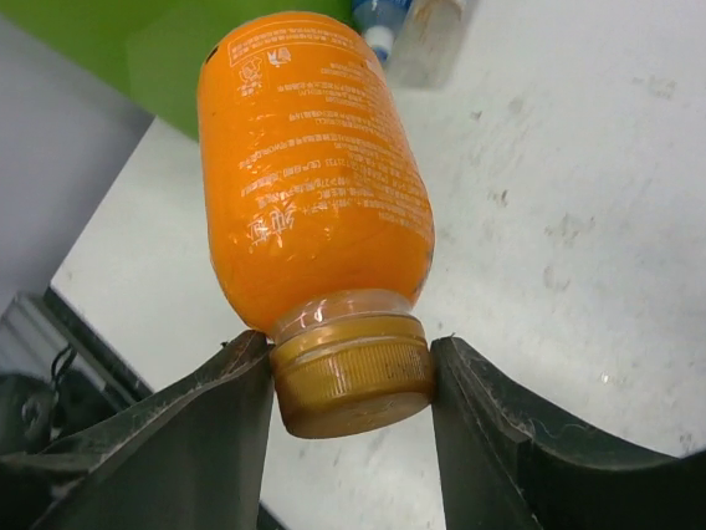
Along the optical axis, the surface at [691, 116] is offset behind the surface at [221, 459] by 343 mm.
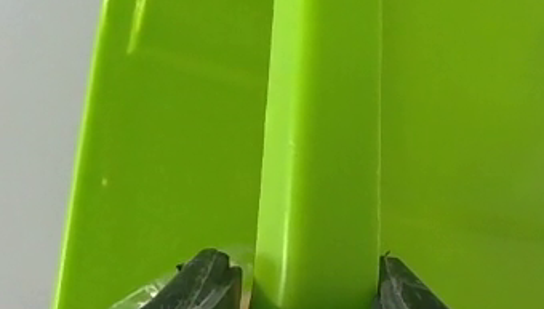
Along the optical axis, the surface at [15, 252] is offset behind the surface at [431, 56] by 448 mm.
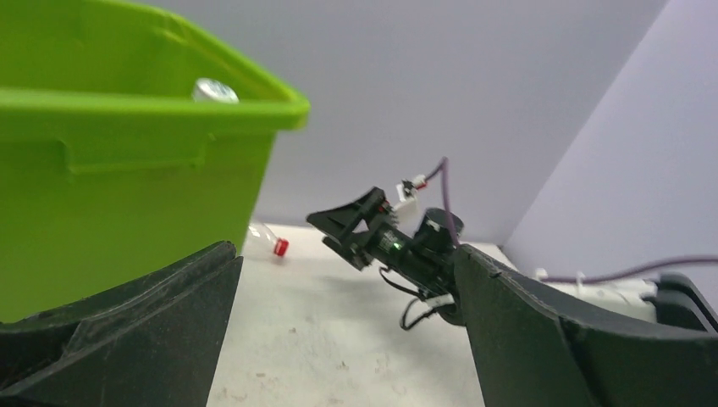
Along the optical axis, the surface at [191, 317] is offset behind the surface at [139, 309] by 25 mm.
